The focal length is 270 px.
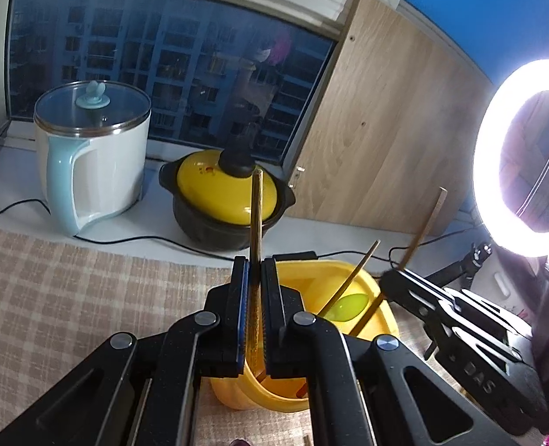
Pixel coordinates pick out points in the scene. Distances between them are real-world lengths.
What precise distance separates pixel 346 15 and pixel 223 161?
29.7cm

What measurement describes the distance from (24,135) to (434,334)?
2.163 feet

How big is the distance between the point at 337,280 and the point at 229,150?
0.711ft

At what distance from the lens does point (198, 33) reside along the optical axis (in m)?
0.346

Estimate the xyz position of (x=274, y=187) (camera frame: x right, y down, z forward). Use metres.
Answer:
(0.000, -0.053, 0.396)

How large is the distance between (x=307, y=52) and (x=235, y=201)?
303 mm

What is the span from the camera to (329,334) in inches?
2.98

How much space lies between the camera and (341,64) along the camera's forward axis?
342 millimetres

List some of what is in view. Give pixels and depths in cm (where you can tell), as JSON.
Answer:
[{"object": "green spoon", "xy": [348, 306], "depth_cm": 24.7}, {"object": "white kettle pot", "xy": [93, 161], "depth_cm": 24.8}, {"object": "ring light", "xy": [536, 157]}, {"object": "upright wooden chopstick", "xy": [257, 209]}, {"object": "checked cloth", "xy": [32, 293], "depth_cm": 20.9}, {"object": "yellow container", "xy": [376, 293]}]

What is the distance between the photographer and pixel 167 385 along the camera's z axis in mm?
52

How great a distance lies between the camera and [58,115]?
0.221m

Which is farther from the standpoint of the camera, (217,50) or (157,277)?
(217,50)

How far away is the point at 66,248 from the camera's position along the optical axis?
0.271 meters

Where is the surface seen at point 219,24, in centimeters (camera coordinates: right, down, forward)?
(-8.4, -31.9, 34.4)

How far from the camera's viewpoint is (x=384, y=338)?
0.072 m

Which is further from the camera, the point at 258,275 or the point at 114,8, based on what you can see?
the point at 114,8

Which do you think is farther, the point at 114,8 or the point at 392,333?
the point at 114,8

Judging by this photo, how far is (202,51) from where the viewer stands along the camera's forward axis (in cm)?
37.2
